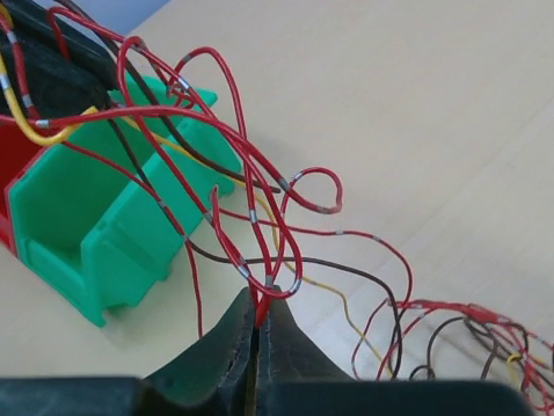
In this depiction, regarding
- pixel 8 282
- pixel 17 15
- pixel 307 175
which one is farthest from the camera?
pixel 8 282

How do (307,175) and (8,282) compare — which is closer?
(307,175)

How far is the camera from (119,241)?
29.9 centimetres

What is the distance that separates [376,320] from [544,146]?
163mm

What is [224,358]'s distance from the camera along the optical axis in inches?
3.35

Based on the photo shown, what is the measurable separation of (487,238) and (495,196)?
32 mm

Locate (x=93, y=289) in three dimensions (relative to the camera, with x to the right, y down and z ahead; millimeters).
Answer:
(-122, 54, 300)

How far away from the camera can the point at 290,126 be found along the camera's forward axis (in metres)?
0.405

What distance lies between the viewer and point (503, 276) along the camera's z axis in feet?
0.862

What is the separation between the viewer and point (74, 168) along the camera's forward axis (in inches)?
14.59

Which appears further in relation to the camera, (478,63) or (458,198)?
(478,63)

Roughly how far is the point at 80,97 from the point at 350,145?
259 millimetres

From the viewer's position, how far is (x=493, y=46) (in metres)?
0.374

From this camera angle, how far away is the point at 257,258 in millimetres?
331

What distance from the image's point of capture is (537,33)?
1.202ft

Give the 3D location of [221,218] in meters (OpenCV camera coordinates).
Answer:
(-0.044, 0.009, 0.369)

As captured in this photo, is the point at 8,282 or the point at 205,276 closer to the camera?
the point at 205,276

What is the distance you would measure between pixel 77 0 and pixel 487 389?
2.320 ft

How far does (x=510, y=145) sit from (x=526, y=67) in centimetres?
7.8

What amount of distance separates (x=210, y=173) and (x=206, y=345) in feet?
0.872

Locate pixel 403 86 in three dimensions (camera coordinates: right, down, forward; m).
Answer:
(0.105, -0.100, 0.384)

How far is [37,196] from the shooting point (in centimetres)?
35.2

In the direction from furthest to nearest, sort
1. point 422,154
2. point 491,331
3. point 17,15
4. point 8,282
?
point 8,282
point 422,154
point 491,331
point 17,15
